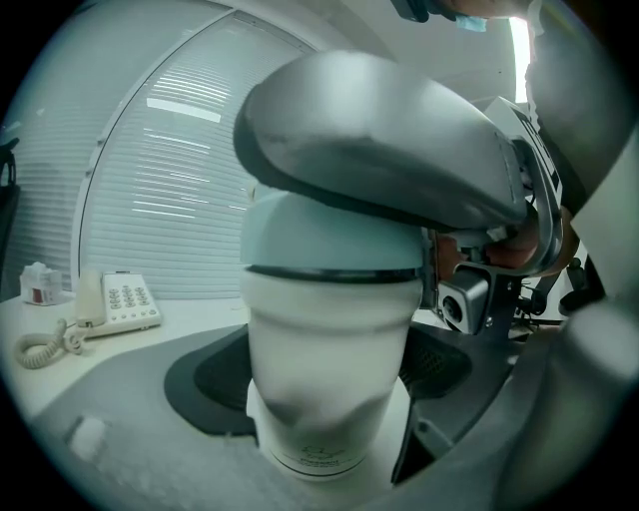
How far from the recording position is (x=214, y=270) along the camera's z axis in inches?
18.99

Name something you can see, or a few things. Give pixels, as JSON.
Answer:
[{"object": "telephone", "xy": [118, 301]}, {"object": "coiled cord", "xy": [45, 349]}, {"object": "pale blue lid", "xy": [330, 245]}]

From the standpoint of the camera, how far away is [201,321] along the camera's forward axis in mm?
268

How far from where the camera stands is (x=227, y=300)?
1.371 feet
